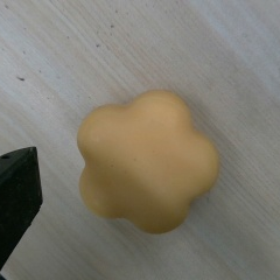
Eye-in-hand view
Query: gripper aperture needed for the flower-shaped orange soap at (x=148, y=160)? (Unit: inches)
Result: That'd be about 2.2 inches.
Query: what depth is the flower-shaped orange soap at (x=148, y=160) at
(Unit: inches)
Result: The camera is 4.0 inches from the flower-shaped orange soap at (x=148, y=160).
